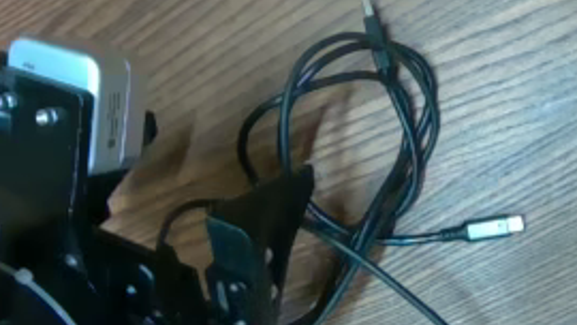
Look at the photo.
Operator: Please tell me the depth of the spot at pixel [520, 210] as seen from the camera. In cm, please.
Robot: 33.9 centimeters.
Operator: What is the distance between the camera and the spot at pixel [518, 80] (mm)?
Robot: 341 millimeters.
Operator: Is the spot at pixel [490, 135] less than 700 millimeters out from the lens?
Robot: Yes.
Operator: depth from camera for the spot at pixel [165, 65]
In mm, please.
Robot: 423 millimeters.
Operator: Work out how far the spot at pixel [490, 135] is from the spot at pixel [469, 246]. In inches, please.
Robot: 2.3 inches.
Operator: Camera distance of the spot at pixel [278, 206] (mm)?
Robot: 289 millimeters.
